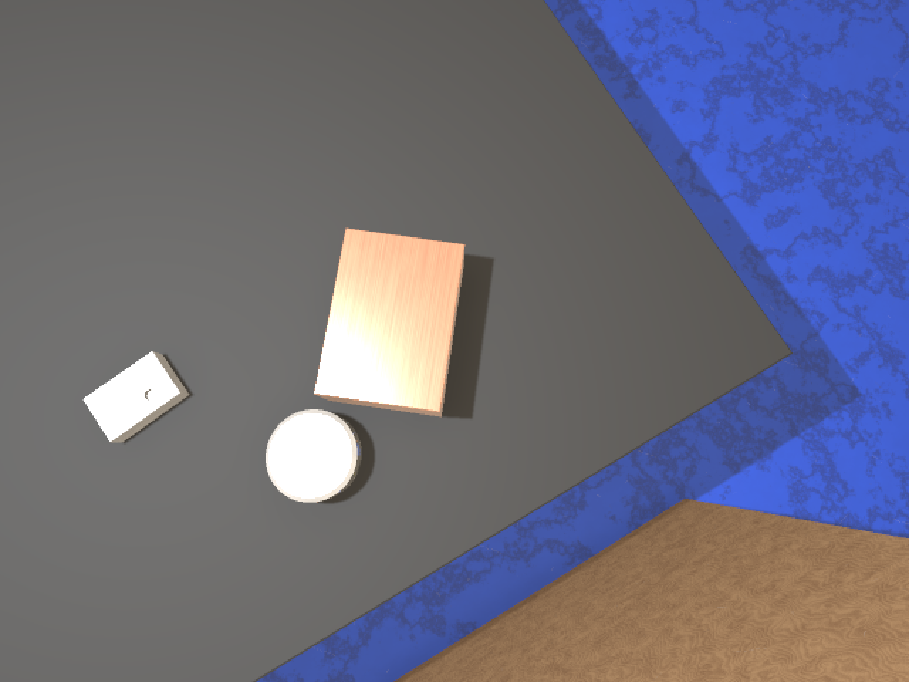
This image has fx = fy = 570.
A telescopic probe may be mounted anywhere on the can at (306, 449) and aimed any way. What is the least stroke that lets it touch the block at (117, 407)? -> approximately 10.3 cm
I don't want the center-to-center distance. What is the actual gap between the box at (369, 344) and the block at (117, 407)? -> approximately 14.0 cm
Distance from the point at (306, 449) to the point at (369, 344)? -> approximately 11.5 cm
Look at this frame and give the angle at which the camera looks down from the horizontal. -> approximately 79 degrees
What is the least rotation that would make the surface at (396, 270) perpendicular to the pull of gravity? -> approximately 0 degrees
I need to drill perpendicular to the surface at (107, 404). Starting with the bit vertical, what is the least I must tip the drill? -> approximately 0 degrees
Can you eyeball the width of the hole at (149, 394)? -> approximately 1.1 cm
